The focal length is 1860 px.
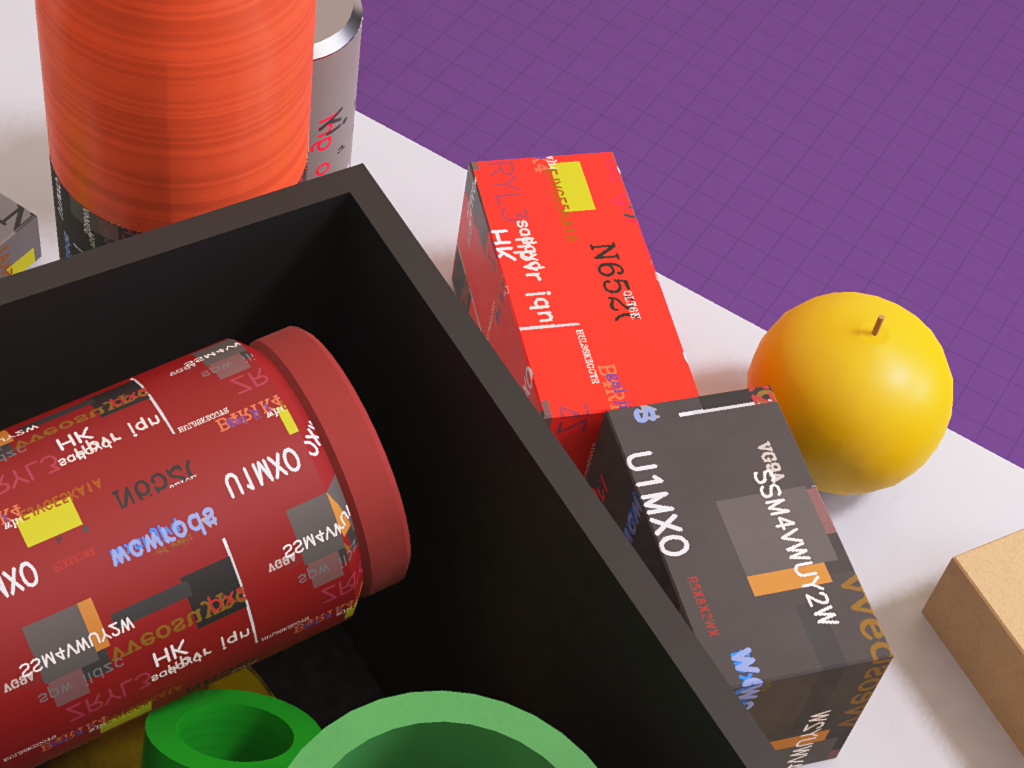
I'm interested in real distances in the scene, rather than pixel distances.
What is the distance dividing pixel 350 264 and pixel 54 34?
0.375 ft

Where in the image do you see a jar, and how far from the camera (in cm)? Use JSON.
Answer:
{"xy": [183, 535], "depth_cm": 47.1}

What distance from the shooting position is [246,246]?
0.541 meters

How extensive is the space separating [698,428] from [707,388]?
4.57 inches

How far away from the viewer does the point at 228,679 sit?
1.938ft

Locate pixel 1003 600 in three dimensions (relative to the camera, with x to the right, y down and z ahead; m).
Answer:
(0.186, 0.082, 0.703)

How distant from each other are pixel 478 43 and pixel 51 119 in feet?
4.789

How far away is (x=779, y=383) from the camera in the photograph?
2.415 ft

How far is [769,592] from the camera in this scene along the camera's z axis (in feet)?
2.129

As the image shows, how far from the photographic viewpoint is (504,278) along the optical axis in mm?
730

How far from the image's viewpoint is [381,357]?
1.873 feet

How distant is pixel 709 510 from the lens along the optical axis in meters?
0.668

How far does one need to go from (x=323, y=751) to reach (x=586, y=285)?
1.052ft

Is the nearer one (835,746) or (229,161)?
(229,161)

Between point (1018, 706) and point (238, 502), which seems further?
point (1018, 706)

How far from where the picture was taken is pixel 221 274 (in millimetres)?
544

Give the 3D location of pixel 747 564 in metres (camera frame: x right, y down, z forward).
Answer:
(0.083, 0.064, 0.655)
